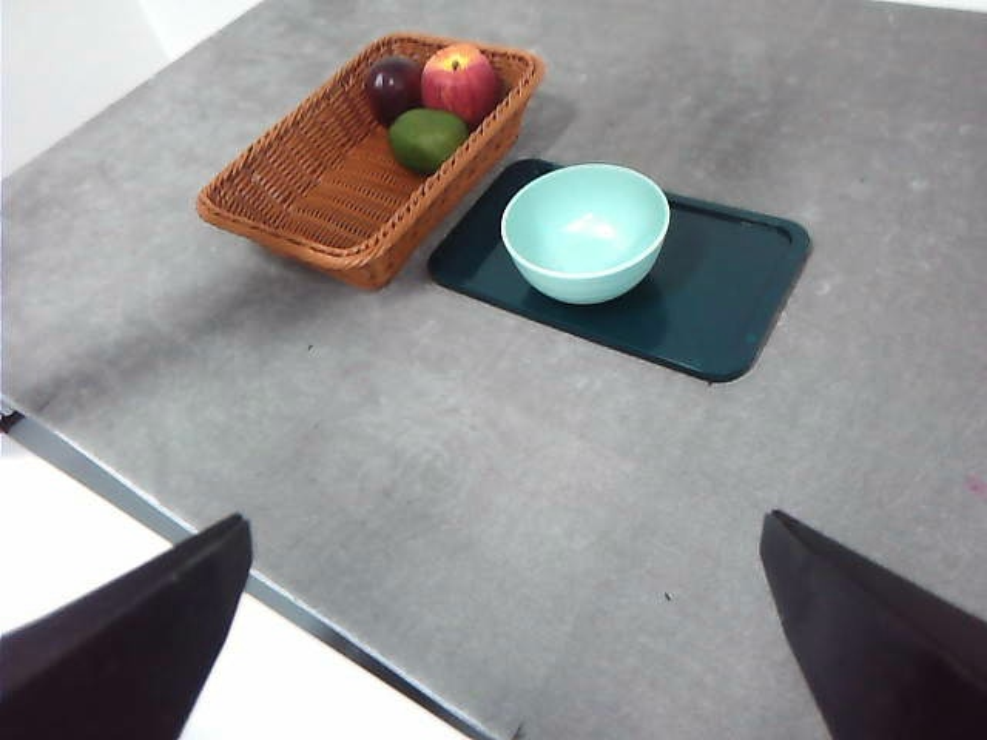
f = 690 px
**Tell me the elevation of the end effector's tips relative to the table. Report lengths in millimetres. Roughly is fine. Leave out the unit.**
279

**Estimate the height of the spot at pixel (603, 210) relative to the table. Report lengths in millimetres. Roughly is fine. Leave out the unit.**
31

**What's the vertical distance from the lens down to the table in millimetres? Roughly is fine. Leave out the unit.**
394

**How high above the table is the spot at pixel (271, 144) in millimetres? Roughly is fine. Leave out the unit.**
59

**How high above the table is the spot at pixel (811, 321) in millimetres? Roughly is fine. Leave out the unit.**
0

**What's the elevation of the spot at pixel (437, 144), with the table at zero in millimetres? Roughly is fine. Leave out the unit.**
51

